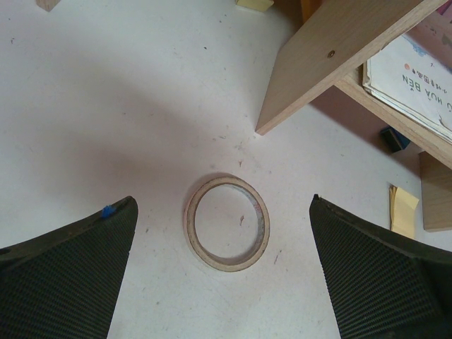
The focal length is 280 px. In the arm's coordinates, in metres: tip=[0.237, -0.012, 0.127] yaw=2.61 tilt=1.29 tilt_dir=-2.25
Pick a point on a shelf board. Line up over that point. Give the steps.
Shelf board: pixel (424, 138)
Where the gripper would land: (163, 232)
Offset right in the picture ≈ 0.215 m
Offset up in the picture ≈ 0.087 m
Picture right, in the arm's axes = (cos(yaw), sin(yaw)) = (cos(2.61), sin(2.61)) = (-0.862, 0.507)
Picture up, in the arm's axes = (-sin(yaw), cos(yaw)) = (-0.507, -0.862)
Move = offset right × picture right + offset up × picture up = 0.215 × (-0.862, 0.507) + 0.087 × (-0.507, -0.862) = (-0.229, 0.034) m
New position = tip + move = (0.237, -0.012) + (-0.229, 0.034) = (0.008, 0.022) m
Length of the move = √((-0.229)² + 0.034²) = 0.232 m
Already lined up (within 0.02 m)? 0.232 ≥ 0.02, so no
